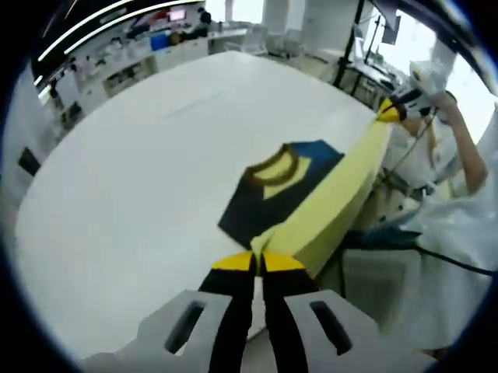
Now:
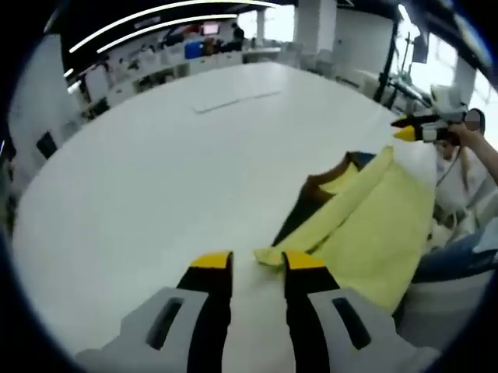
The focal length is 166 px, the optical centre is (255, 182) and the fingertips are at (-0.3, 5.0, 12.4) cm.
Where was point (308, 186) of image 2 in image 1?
[246, 175]
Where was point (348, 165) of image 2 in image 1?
[282, 154]
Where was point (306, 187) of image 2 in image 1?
[244, 177]
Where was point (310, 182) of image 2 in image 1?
[247, 172]
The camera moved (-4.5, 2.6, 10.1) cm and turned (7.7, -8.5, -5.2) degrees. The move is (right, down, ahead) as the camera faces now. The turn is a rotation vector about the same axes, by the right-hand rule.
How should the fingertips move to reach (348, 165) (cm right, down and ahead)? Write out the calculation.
In image 1: (282, 154)
Lens distortion: too large to triangulate
Depth: about 26.7 cm
Right of the camera: about 16.9 cm
Down from the camera: about -3.2 cm
From the fingertips = (right, down, depth) - fingertips = (16.9, -3.2, 26.7) - (-0.3, 5.0, 12.4) = (17.2, -8.2, 14.3) cm
Between the fingers? no
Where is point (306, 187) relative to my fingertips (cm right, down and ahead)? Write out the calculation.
In image 1: (244, 177)
Lens distortion: small
With the camera's turn undone = (244, 177) rotated by (-7.7, 8.5, 5.2) degrees = (268, 200)
Shift in x = 268 - 306 = -38 px
Pixels from centre = 268 - 255 = 13 px
Depth = (focal length * move right - pixels from centre * move ahead) / shift = (166 * (-4.5) - 13 * 10.1) / (-38) = (-747 - 131.3) / (-38) = -878.3 / (-38) = 23.1 cm
Right of the camera: about 7.4 cm
Down from the camera: about 0.7 cm
From the fingertips = (right, down, depth) - fingertips = (7.4, 0.7, 23.1) - (-0.3, 5.0, 12.4) = (7.7, -4.3, 10.7) cm
Between the fingers? no
